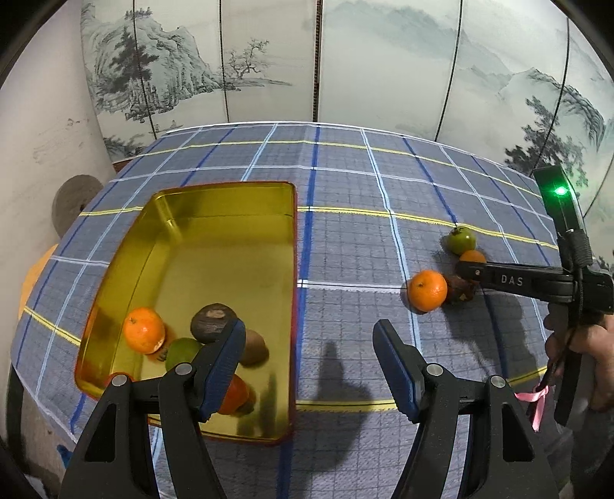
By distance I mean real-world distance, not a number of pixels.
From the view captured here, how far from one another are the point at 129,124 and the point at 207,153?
119.2 cm

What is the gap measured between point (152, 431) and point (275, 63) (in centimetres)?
105.8

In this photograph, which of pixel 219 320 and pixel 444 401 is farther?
pixel 219 320

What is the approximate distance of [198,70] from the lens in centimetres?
76.3

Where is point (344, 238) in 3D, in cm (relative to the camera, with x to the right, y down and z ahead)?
(4.2, -2.3, 25.9)

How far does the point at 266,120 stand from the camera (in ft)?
2.931

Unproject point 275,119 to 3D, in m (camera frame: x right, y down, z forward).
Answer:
(-0.135, -0.596, 0.869)

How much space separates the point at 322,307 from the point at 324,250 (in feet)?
0.221

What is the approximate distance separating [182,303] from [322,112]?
84.4 centimetres

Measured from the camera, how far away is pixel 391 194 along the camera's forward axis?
319 mm

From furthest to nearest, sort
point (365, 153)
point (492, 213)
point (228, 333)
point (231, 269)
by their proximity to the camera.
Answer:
point (365, 153), point (492, 213), point (231, 269), point (228, 333)

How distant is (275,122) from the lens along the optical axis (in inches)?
20.32

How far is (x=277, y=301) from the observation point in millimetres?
207

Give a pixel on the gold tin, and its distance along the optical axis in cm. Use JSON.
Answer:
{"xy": [226, 238], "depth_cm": 25.3}

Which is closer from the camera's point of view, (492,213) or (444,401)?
(444,401)

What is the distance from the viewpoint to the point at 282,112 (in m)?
0.833

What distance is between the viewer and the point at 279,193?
0.821 feet

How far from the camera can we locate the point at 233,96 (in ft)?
2.844
